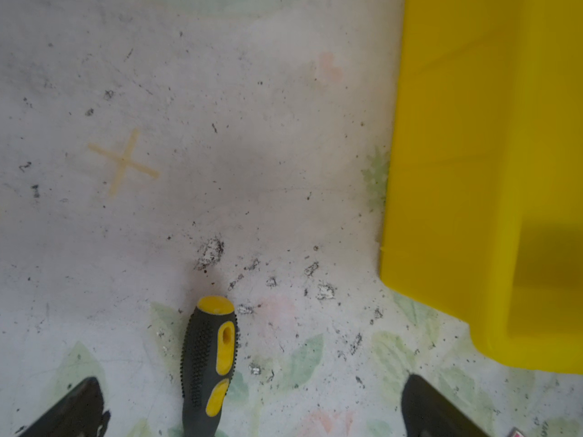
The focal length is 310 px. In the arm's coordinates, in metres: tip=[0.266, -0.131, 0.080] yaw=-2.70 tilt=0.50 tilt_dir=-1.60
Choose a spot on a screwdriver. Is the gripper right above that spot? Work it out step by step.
Screwdriver: at (212, 330)
Going straight down, the gripper lands at: (227, 336)
Offset right in the image ≈ -0.007 m
Offset up in the image ≈ 0.003 m
Image right, in the arm's axes = (cos(yaw), sin(yaw)) = (cos(-2.70), sin(-2.70)) = (-0.904, -0.427)
Image up, in the arm's axes = (-sin(yaw), cos(yaw)) = (0.427, -0.904)
Move = offset right × image right + offset up × image up = -0.007 × (-0.904, -0.427) + 0.003 × (0.427, -0.904) = (0.008, 0.000) m
New position = tip + move = (0.266, -0.131) + (0.008, 0.000) = (0.274, -0.131) m
Length of the move = √(0.008² + 0.000²) = 0.008 m
Lined up (within 0.02 m)? 0.008 < 0.02, so yes
